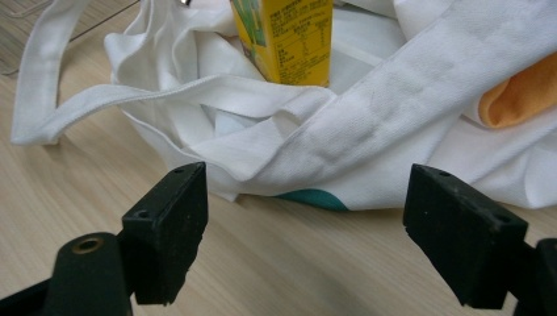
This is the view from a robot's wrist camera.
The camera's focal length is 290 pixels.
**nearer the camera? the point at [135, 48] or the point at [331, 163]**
point at [331, 163]

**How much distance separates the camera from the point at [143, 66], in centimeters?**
18.0

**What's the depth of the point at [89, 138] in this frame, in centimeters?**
20.5

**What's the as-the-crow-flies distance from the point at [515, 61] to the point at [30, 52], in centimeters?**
32.5

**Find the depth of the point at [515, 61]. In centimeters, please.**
13.0

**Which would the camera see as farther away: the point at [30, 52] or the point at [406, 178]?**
point at [30, 52]

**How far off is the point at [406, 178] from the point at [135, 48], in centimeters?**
17.3

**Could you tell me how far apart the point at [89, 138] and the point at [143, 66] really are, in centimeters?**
7.2

